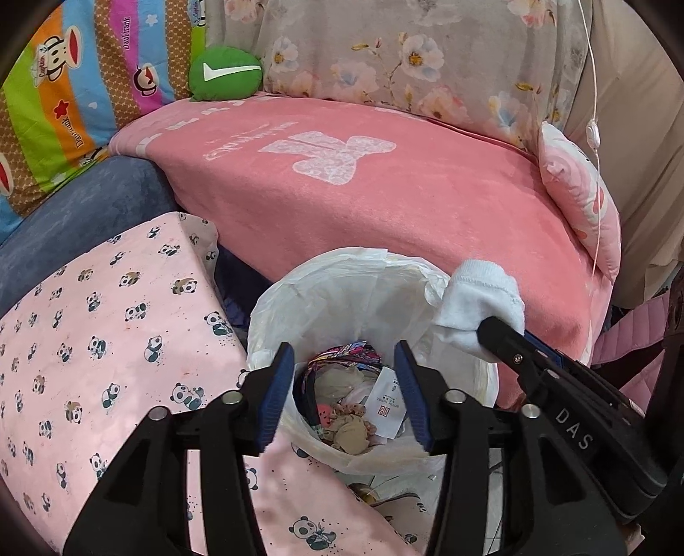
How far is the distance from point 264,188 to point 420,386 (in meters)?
0.41

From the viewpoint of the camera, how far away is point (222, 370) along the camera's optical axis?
0.23m

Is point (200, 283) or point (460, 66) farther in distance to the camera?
point (460, 66)

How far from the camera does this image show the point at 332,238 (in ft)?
1.33

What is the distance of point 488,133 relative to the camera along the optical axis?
70.6 cm

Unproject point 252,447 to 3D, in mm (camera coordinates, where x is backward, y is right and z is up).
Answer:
(-59, -25, -47)

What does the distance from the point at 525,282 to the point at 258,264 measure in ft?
1.64

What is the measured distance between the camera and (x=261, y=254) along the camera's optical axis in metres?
0.52

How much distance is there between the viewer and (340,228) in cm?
39.0

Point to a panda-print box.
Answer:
[107,325]

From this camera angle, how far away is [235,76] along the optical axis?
0.84m

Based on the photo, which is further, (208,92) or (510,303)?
(208,92)

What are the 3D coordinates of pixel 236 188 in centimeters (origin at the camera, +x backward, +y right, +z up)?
(-44.2, -19.8, 16.5)

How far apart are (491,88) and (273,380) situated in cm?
96.2

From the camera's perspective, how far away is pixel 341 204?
0.38 m

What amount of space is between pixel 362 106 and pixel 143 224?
82.3 cm

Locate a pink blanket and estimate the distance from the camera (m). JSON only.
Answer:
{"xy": [385, 193], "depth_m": 0.400}

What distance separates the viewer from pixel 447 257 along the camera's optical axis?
1.105 ft

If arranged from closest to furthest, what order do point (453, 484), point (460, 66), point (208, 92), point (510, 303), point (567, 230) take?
point (453, 484)
point (510, 303)
point (567, 230)
point (460, 66)
point (208, 92)
